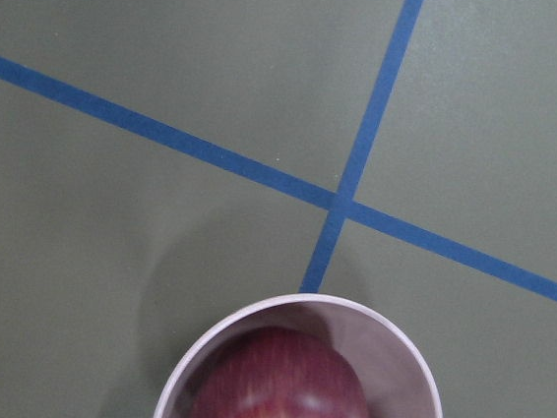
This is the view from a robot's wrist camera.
Tell me the distance from the camera to the spot at (531, 374).
Options: 0.124 m | 0.258 m | 0.029 m | 0.060 m
0.258 m

At what distance from the camera does the spot at (125, 45) appear?
Options: 0.230 m | 0.498 m | 2.340 m | 1.080 m
0.230 m

how far between the spot at (539, 274) and the spot at (398, 29)
Options: 0.644 m | 0.321 m | 0.160 m | 0.080 m
0.160 m

the depth at the spot at (398, 29)?
Options: 0.119 m | 0.247 m
0.247 m

What's the range from the camera to the spot at (499, 101)?
Options: 0.881 m | 0.583 m | 0.385 m | 0.255 m
0.255 m

